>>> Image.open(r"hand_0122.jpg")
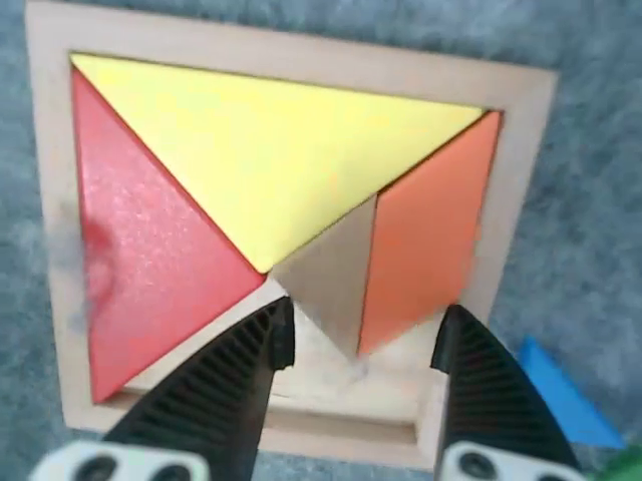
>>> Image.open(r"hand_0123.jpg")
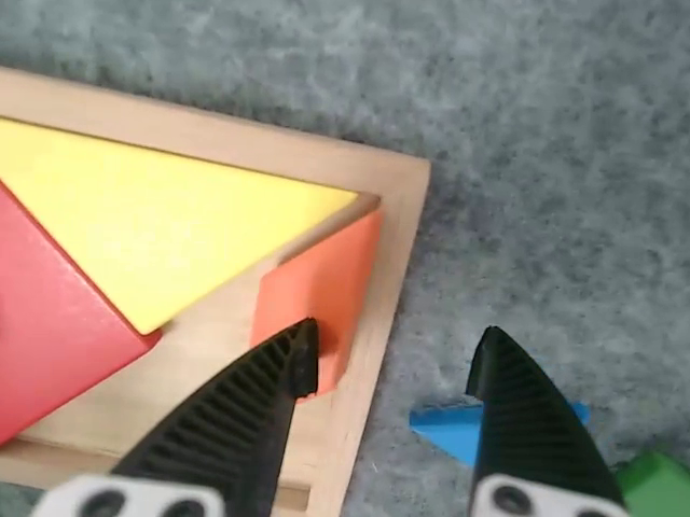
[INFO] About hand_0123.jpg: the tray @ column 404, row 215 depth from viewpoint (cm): 11
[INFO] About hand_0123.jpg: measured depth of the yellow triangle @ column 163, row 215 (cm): 12
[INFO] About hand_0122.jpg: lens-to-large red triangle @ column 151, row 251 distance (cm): 12
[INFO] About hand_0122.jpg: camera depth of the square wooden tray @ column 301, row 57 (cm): 10
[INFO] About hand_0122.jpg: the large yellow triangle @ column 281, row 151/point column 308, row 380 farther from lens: point column 308, row 380
